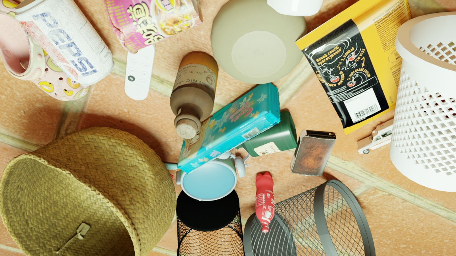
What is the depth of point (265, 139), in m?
0.602
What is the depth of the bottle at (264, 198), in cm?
72.1
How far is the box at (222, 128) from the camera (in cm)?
60.3
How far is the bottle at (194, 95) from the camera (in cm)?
50.9
